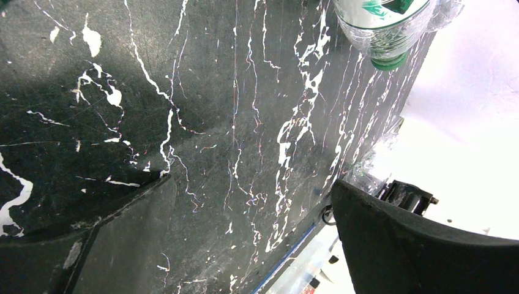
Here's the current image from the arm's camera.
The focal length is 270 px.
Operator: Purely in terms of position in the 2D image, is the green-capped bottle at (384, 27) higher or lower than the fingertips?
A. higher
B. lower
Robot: A.
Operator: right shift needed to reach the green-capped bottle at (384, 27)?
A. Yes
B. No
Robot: A.
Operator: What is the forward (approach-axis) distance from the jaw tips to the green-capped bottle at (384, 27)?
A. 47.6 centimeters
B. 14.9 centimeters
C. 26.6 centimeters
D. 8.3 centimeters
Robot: D.
